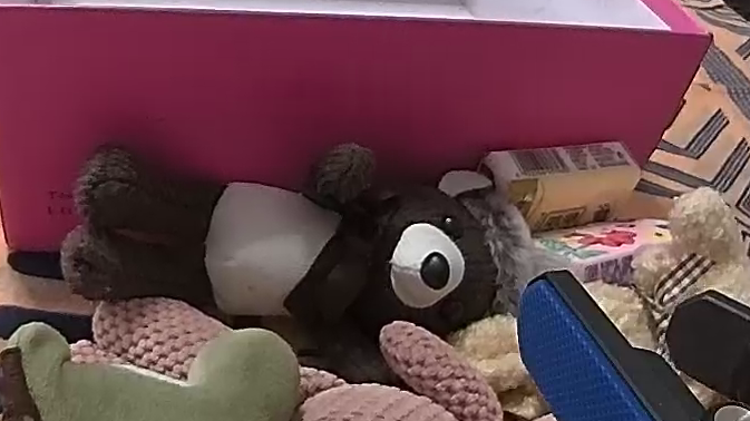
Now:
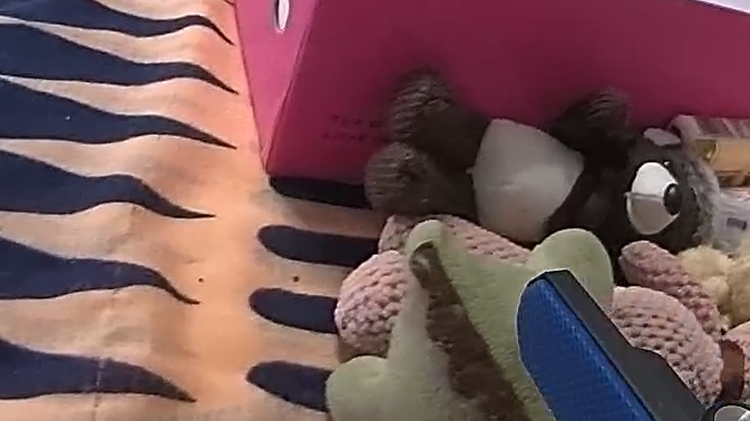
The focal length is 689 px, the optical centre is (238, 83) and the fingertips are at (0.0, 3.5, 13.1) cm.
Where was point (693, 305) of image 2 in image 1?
[455, 403]
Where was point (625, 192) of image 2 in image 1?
[387, 260]
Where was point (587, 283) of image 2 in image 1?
[226, 400]
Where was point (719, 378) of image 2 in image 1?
out of view
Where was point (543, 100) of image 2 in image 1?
[303, 155]
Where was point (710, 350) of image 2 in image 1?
out of view
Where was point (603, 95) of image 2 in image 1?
[335, 155]
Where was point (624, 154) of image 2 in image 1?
[374, 219]
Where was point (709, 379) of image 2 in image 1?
out of view
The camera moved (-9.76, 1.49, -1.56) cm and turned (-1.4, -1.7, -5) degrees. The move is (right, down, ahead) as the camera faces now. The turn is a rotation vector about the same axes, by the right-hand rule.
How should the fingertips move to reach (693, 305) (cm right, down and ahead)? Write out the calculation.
In image 1: (455, 403)
Lens distortion: too large to triangulate
Estimated depth ≈ 19.2 cm
Right of the camera ≈ 15.8 cm
Down from the camera ≈ 7.7 cm
Offset = (right, down, depth) − fingertips = (15.8, 7.7, 19.2) − (0.0, 3.5, 13.1) = (15.8, 4.2, 6.1) cm
Between the fingers? no
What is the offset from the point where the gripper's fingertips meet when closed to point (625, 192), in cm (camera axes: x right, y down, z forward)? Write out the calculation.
In image 1: (387, 260)
Lens distortion: too large to triangulate
Estimated depth ≈ 22.9 cm
Right of the camera ≈ 14.6 cm
Down from the camera ≈ 4.1 cm
Offset = (right, down, depth) − fingertips = (14.6, 4.1, 22.9) − (0.0, 3.5, 13.1) = (14.6, 0.6, 9.8) cm
Between the fingers? no
